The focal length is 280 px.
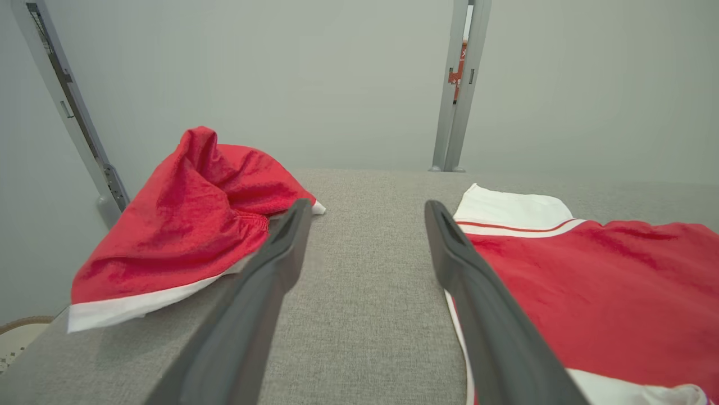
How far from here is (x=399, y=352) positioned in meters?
0.199

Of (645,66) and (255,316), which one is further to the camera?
(645,66)

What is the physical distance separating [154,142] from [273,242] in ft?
2.967

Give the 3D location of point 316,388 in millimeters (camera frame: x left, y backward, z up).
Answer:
(29, -182, -131)

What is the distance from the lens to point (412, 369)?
0.190 meters

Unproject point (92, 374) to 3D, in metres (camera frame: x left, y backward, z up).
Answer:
(0.195, -0.187, -0.133)

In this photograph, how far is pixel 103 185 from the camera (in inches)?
24.81

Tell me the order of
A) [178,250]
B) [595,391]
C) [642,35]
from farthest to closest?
[642,35]
[178,250]
[595,391]

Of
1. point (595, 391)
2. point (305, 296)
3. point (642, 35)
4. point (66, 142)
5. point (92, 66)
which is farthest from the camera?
point (92, 66)

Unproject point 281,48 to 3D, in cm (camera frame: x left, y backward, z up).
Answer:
(18.5, -65.0, 34.8)

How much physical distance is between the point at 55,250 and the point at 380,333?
70.3cm

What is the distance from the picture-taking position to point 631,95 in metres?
0.667

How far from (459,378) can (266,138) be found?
2.367 feet

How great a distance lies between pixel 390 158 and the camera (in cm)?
78.4

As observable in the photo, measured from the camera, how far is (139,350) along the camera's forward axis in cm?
20.3

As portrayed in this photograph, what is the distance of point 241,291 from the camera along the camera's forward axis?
0.068 meters

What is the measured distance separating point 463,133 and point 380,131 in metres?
0.226

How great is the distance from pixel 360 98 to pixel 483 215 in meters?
0.485

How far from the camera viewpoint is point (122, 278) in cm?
18.9

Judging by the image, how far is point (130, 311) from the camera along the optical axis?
0.183m

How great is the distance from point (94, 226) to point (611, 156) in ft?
4.398

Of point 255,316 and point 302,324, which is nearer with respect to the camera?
point 255,316

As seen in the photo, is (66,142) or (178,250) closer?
(178,250)
